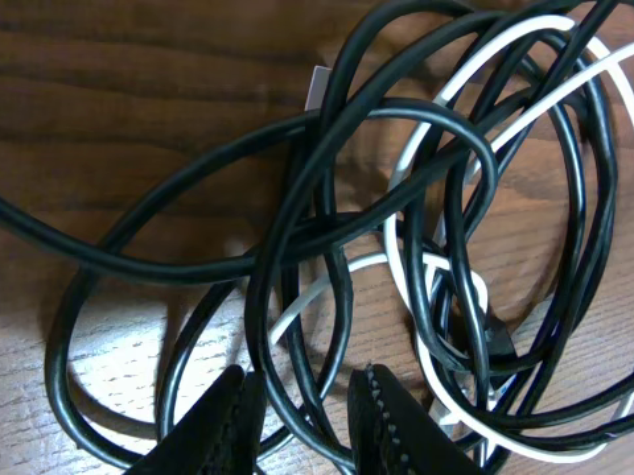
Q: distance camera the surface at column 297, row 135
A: I'd estimate 10.5 cm.
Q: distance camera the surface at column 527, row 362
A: I'd estimate 15.4 cm.
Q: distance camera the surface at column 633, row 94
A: I'd estimate 15.2 cm.
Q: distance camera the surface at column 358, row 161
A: I'd estimate 12.1 cm.
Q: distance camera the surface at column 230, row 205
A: I'd estimate 10.9 cm.
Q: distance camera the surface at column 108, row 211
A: I'd estimate 9.7 cm.
